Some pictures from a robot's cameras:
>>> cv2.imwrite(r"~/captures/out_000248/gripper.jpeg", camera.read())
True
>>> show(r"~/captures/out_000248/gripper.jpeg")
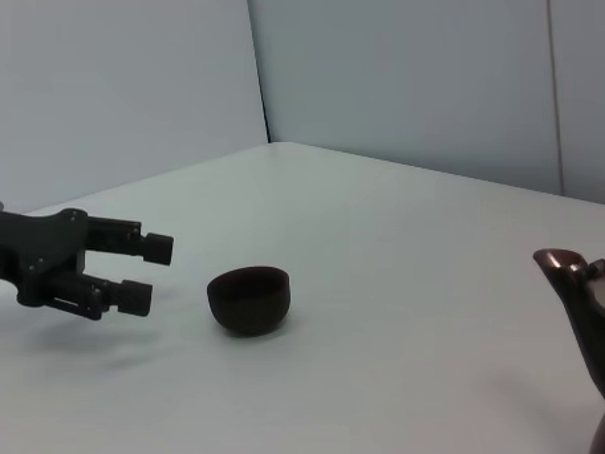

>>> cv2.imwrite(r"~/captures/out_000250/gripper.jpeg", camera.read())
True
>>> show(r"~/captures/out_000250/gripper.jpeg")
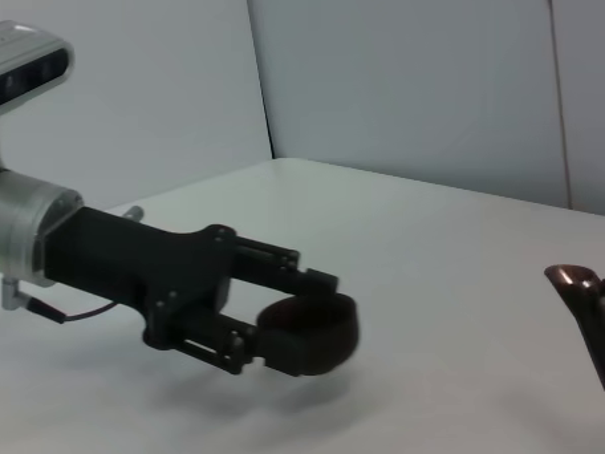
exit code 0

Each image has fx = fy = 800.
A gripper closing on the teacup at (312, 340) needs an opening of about 53 millimetres.
